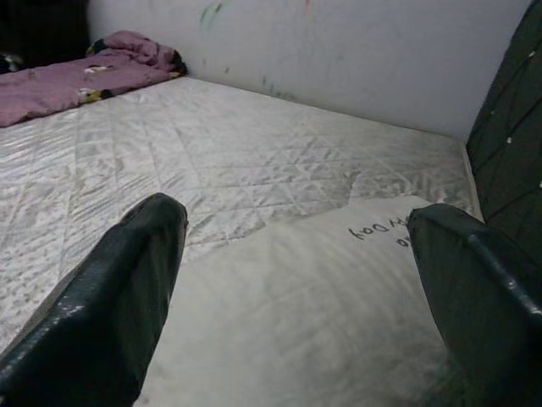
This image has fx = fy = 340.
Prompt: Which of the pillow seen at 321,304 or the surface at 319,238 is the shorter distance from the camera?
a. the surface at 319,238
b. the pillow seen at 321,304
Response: b

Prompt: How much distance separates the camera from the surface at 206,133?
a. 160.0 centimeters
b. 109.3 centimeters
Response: b

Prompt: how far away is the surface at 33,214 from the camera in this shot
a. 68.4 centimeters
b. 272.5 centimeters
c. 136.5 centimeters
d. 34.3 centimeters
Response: a

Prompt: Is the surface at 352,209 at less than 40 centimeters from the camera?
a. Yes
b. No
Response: b

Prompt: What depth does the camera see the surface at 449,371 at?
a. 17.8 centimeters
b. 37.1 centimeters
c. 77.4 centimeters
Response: b

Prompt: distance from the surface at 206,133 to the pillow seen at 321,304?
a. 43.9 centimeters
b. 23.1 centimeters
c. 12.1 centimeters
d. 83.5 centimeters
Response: d

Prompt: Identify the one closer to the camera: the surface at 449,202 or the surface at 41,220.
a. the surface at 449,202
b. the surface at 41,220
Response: b

